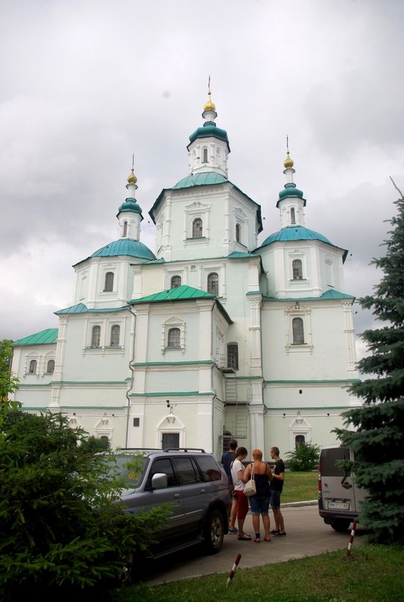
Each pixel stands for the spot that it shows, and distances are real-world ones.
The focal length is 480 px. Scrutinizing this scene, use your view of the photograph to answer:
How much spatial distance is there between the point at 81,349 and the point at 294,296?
15.1 m

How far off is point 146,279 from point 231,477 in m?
21.6

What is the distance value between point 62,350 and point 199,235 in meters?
12.5

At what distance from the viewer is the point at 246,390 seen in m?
28.5

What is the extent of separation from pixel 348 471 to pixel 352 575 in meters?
2.82

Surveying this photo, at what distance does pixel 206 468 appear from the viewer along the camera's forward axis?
930cm

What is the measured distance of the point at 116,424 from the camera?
30.6 meters

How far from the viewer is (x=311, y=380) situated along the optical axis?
98.6ft

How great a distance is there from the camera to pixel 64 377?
33.0 meters

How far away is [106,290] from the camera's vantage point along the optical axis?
3644 centimetres

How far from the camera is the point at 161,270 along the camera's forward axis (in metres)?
31.6

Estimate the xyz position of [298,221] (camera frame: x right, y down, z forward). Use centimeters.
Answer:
(762, -625, 3822)

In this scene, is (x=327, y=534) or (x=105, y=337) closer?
(x=327, y=534)

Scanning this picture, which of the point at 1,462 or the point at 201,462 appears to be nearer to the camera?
the point at 1,462

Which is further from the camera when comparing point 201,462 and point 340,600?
point 201,462

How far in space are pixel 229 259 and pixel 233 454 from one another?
19.8 metres

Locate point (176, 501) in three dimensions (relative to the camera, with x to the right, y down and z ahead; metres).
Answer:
(-0.41, 3.27, 7.87)

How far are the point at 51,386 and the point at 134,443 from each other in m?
12.5

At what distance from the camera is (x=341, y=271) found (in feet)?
113

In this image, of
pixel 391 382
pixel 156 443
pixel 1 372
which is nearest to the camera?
pixel 1 372

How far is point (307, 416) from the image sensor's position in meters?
29.5

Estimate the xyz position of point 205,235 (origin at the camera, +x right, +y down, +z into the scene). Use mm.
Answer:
(219, -4377, 32094)

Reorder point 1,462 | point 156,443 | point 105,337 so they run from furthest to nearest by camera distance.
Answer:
1. point 105,337
2. point 156,443
3. point 1,462
